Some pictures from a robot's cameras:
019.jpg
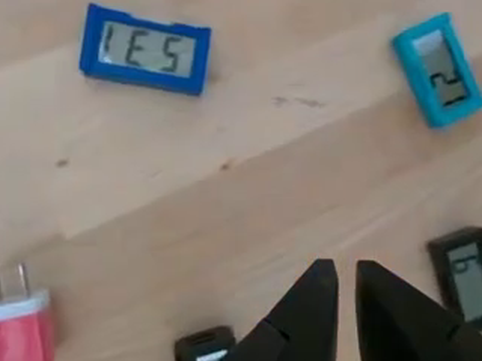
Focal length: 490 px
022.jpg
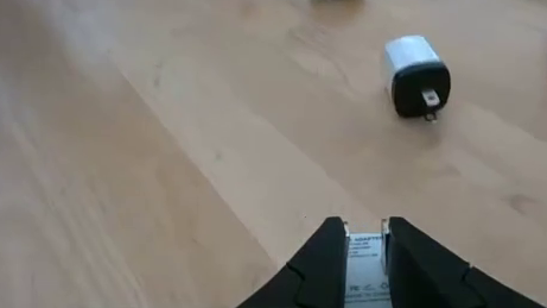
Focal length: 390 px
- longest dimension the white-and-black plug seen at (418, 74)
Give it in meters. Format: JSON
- {"estimate_m": 0.045}
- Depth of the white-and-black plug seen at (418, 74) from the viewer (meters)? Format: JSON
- {"estimate_m": 0.191}
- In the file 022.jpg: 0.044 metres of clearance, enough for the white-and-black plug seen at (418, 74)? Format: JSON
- {"estimate": true}
